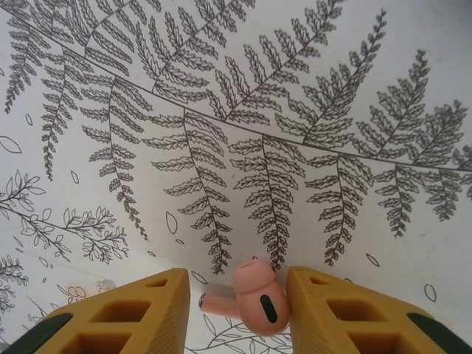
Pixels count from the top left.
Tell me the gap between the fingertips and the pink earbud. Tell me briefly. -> Approximately 10 mm.
